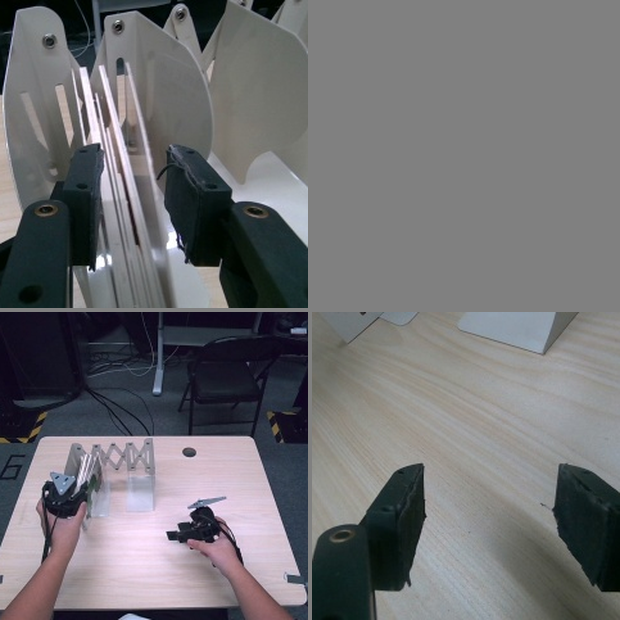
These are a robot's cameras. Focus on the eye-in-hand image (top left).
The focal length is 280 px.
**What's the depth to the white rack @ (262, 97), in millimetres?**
210 millimetres

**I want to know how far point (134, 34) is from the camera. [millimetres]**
198 millimetres

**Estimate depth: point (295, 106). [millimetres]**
185 millimetres

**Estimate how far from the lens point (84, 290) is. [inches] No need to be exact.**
8 inches

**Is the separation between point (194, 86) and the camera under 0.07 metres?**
Nope

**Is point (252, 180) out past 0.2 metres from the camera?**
Yep

